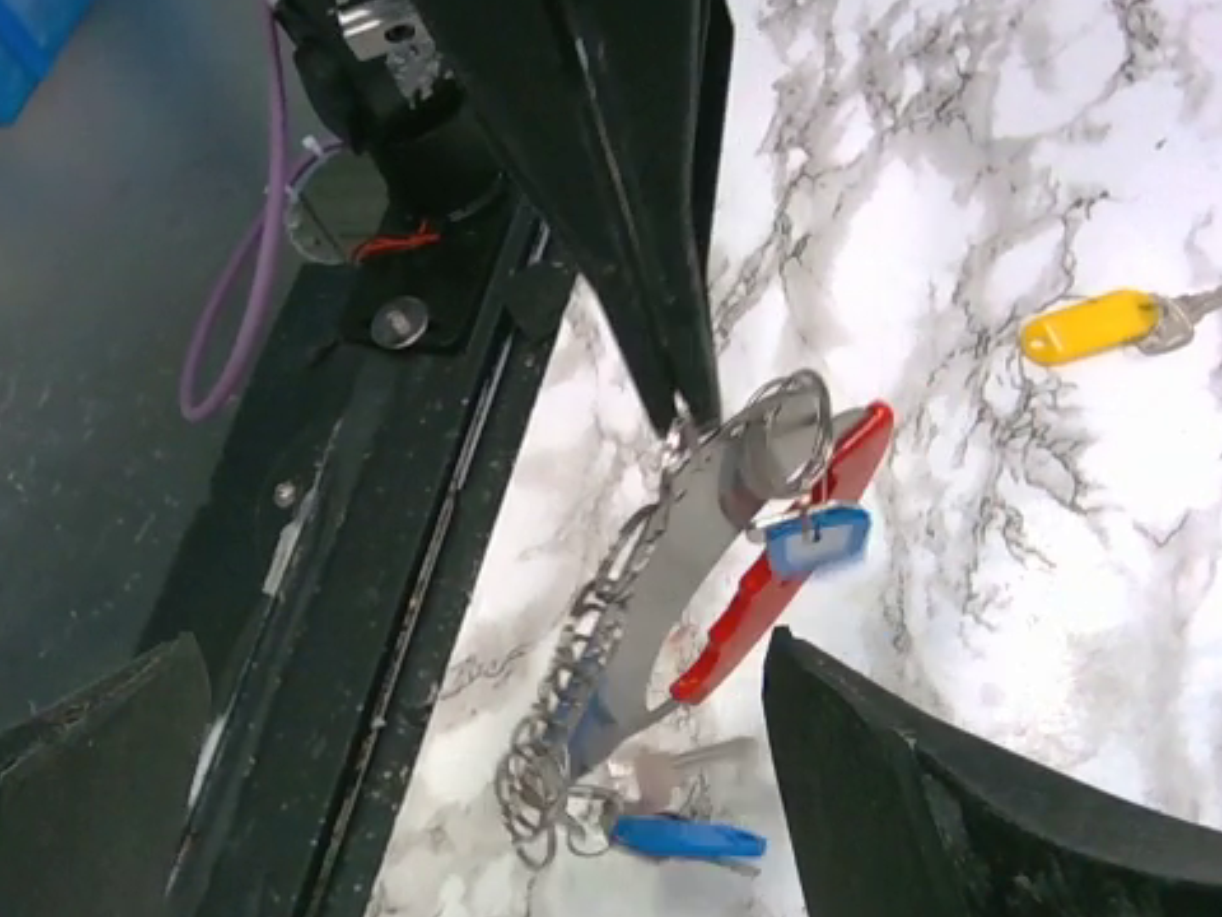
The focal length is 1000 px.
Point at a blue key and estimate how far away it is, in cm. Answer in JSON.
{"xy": [665, 836], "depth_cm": 34.3}
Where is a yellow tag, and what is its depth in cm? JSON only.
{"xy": [1113, 319], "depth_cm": 38.2}
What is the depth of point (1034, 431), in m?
0.377
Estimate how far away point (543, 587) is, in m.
0.414
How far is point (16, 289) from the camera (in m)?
0.607
